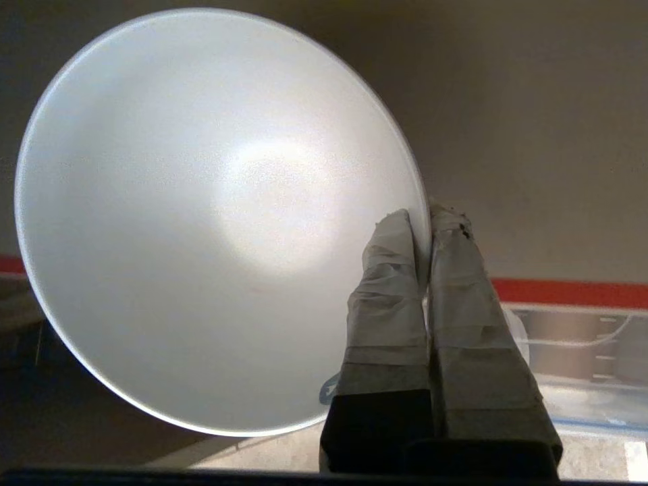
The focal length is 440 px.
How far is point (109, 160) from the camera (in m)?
0.14
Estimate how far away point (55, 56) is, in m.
0.23
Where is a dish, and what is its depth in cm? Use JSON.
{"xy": [207, 216], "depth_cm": 16.3}
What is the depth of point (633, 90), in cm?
17.4
